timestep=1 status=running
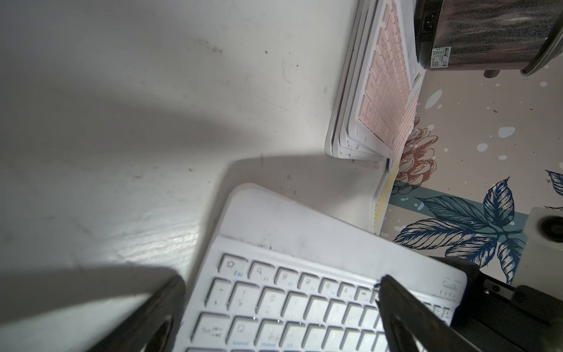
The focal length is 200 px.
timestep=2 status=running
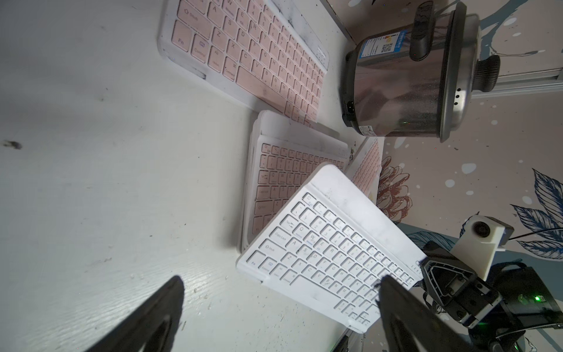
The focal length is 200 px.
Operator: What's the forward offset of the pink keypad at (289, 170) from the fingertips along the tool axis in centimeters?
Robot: Around 17.9 cm to go.
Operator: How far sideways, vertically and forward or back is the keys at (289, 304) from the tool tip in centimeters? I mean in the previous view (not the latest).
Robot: To get to the keys at (289, 304): 0.5 cm right, 2.2 cm down and 0.4 cm forward.
